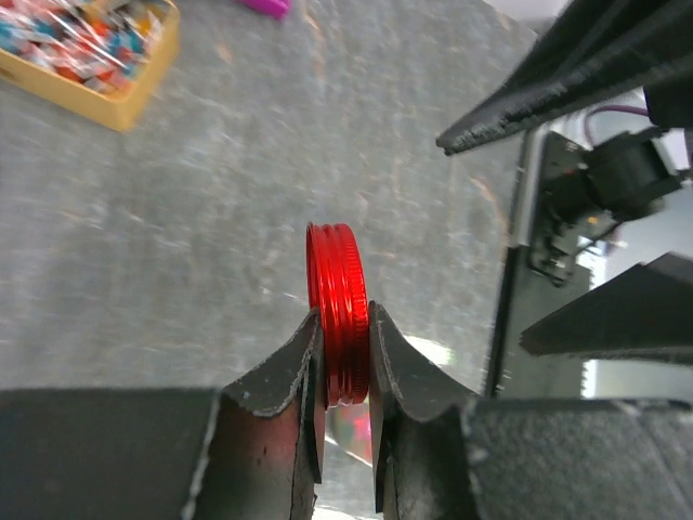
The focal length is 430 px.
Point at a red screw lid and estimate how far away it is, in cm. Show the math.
Location: (336, 271)
Endpoints: (331, 226), (347, 403)
Span in the image = sqrt((347 - 331)^2 + (403 - 226)^2) = 178 px
Real span ≈ 5.5 cm
Depth = focal length * real span / span in the image = 430 * 5.5 / 178 = 13.3 cm
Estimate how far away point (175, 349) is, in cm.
35.4
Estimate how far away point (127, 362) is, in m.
0.340
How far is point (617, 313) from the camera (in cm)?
16.4
